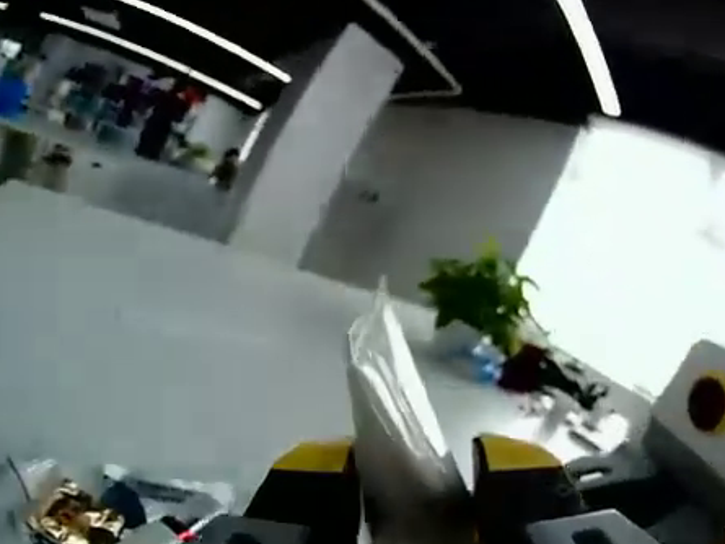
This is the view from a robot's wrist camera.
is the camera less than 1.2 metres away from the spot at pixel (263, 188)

No

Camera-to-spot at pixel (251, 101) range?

4.49 metres

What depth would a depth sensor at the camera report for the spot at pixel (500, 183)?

2.41 metres

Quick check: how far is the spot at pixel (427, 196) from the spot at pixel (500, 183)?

0.65 metres

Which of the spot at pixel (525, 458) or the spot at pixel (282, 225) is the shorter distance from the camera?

The spot at pixel (525, 458)

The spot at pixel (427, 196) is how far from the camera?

2.84 metres

